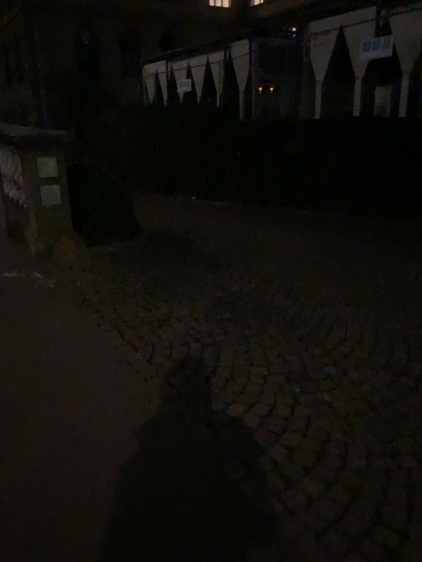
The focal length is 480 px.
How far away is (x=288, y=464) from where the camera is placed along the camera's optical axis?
1.91 metres

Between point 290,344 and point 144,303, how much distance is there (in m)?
1.12

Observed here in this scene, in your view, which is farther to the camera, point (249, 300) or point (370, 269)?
point (370, 269)

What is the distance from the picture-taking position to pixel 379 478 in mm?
1830

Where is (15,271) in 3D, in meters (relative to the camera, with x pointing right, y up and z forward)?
(-1.61, 0.08, 3.97)

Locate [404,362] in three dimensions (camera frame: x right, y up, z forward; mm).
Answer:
(1081, -455, 2703)

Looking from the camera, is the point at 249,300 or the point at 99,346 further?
the point at 249,300

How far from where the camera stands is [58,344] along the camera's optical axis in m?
2.83

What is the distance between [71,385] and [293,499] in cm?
123

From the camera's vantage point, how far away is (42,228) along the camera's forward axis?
443 cm

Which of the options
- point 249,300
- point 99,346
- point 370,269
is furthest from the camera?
point 370,269

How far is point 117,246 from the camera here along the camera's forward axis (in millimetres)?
4875

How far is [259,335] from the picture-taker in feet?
9.85

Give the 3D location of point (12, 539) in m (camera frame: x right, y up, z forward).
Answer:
(-0.65, -0.85, 1.59)

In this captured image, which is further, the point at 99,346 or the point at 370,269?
the point at 370,269

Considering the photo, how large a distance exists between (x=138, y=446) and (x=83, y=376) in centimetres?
66

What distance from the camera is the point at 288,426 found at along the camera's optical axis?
2.13 m

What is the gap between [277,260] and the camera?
475cm

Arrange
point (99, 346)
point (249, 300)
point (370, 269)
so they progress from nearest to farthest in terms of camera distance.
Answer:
1. point (99, 346)
2. point (249, 300)
3. point (370, 269)

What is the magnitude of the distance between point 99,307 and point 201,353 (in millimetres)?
949

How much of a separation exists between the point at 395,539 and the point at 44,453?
133 cm

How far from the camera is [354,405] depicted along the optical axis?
2.29 meters

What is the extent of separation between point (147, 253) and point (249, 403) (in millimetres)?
2676
